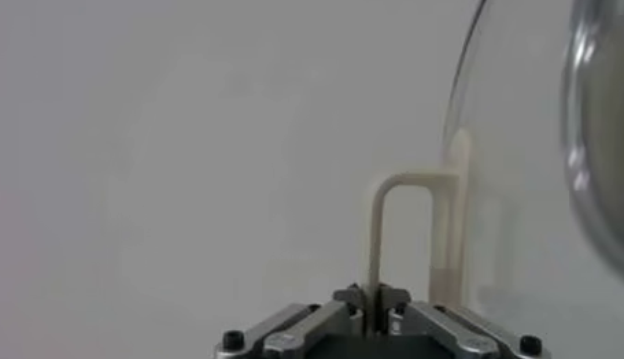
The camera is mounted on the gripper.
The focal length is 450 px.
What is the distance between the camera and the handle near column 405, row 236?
Around 48.4 centimetres.
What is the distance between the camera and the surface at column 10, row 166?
Around 51.6 centimetres.
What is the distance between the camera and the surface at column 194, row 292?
Around 51.5 centimetres.
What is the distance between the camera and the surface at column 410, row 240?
Around 48.4 centimetres.
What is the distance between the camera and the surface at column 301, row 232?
Around 49.8 centimetres.
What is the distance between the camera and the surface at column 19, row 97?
Around 50.8 centimetres.
